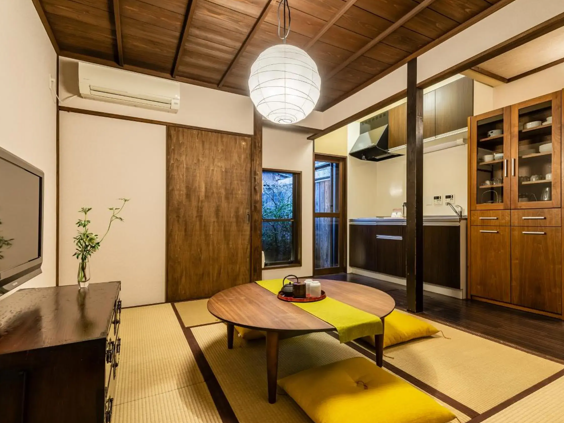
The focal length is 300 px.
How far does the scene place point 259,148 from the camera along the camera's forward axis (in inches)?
173

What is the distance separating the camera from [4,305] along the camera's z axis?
4.92ft

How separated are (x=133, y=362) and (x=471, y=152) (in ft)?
13.0

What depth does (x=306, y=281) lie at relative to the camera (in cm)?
223

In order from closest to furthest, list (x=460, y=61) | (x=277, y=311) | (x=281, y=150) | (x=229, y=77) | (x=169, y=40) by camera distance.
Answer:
(x=277, y=311) → (x=460, y=61) → (x=169, y=40) → (x=229, y=77) → (x=281, y=150)

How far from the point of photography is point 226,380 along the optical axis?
6.01 feet

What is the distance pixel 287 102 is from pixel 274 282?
142cm

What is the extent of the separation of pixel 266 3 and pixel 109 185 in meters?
2.50

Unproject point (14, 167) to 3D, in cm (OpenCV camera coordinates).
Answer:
(-125, -20, 154)

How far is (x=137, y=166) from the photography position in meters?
3.73

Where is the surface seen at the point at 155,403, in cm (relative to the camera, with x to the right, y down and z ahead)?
(-67, 102, 164)

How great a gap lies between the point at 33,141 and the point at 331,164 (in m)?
4.16

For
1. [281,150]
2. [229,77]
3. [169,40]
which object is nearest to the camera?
[169,40]

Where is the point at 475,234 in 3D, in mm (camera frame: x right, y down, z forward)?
(2282, 270, 3409)

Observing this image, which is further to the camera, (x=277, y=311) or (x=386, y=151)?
(x=386, y=151)

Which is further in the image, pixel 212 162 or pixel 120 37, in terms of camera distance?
pixel 212 162

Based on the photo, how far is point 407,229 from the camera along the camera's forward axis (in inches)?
125

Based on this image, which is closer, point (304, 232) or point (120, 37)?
point (120, 37)

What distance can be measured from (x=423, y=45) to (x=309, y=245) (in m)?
3.12

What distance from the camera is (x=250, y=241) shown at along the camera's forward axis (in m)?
4.27

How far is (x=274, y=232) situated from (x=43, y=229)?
298cm

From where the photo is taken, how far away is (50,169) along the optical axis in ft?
10.2

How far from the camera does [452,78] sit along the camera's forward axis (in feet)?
13.6
